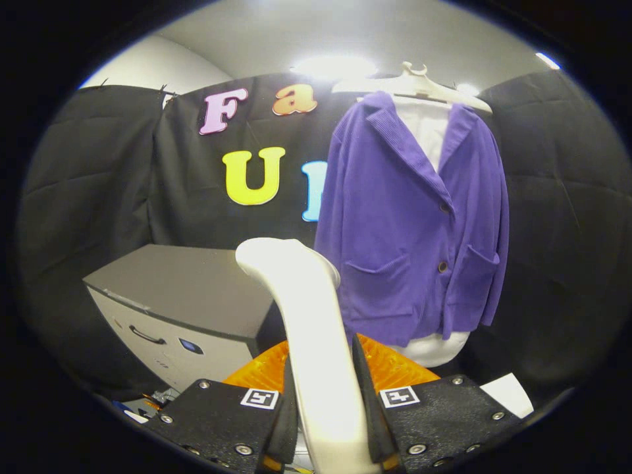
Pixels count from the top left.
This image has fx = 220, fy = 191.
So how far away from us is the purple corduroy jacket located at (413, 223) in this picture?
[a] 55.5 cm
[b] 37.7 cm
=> b
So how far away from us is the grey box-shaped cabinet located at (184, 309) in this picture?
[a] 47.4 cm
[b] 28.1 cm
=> b
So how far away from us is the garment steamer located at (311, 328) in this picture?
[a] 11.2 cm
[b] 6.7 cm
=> a
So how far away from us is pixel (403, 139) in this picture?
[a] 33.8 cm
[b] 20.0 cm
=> a
